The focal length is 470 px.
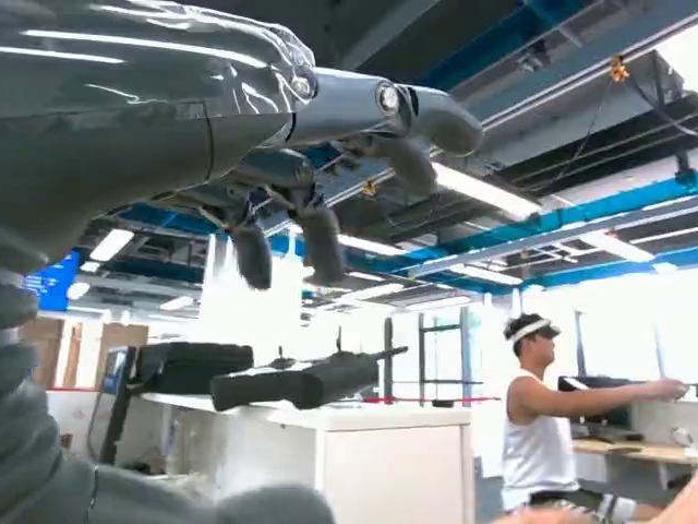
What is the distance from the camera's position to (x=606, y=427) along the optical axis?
6.714 feet

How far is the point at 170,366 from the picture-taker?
0.973m

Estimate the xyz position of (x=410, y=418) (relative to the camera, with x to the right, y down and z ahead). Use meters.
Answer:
(0.065, 0.166, 0.491)

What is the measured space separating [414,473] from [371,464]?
57 millimetres

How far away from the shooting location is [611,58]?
1.928 m

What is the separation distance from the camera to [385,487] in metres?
0.471

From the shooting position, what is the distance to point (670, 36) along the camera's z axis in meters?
1.791

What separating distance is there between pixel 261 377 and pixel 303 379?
0.213 ft

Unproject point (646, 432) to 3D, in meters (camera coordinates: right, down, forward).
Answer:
(1.262, 0.726, 1.934)

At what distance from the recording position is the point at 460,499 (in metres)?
0.517

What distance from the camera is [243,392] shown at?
1.837 ft

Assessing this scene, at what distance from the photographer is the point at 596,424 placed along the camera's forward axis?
6.858ft

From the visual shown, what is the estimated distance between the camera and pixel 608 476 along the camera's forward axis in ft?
5.896

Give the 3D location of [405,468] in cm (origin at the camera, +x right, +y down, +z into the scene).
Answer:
(5.9, 21.6, 48.5)
